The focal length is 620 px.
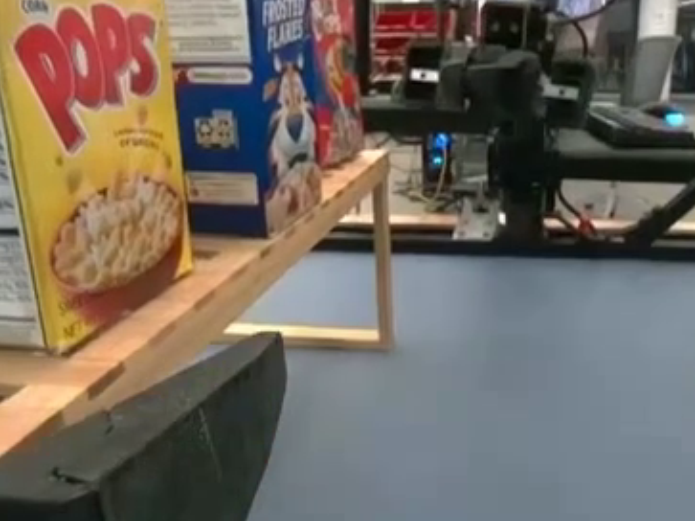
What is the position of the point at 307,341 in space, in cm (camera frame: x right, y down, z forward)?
(-3.3, 7.1, 55.2)

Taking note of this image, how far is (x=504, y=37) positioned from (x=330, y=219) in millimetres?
317

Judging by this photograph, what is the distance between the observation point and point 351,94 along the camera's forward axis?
450mm

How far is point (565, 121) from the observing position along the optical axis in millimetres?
531

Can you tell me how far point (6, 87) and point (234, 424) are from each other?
109 millimetres

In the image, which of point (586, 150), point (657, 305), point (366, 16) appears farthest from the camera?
point (366, 16)

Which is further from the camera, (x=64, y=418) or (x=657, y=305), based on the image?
(x=657, y=305)

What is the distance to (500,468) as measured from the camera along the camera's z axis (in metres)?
0.38

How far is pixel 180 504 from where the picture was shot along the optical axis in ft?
0.25

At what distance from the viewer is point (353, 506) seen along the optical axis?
357 millimetres

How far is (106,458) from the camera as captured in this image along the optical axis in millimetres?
68

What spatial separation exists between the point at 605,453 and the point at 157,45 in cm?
34.1

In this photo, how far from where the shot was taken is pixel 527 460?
380 millimetres

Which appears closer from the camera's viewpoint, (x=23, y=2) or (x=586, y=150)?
(x=23, y=2)

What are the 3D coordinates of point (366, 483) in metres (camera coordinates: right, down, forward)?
(0.013, 0.133, 0.374)

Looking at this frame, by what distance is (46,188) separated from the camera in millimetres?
167

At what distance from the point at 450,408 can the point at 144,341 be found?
0.976 ft

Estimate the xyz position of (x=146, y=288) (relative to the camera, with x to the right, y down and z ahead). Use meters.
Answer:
(-0.062, 0.009, 0.208)

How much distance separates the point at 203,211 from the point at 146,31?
8.9 centimetres

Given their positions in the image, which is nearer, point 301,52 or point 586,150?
point 301,52

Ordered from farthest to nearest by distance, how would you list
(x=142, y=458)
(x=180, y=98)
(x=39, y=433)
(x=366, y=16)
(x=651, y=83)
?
(x=651, y=83)
(x=366, y=16)
(x=180, y=98)
(x=39, y=433)
(x=142, y=458)

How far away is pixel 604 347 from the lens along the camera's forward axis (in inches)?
20.07

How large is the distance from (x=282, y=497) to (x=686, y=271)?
528 mm
